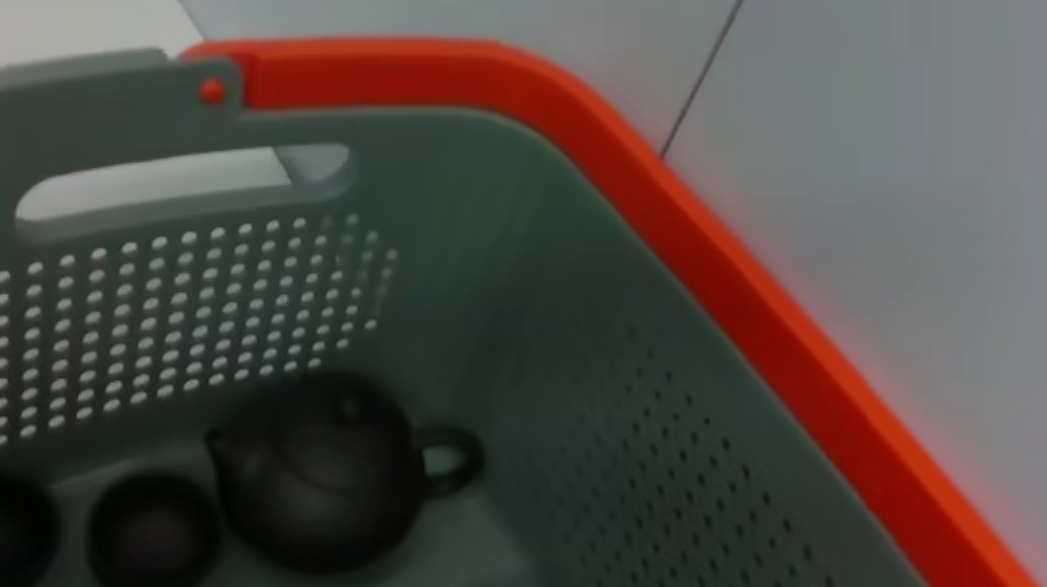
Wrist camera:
What would you say the width of the dark teapot is (cm)? No need to be exact. The real-world width of the dark teapot is close to 7 centimetres.
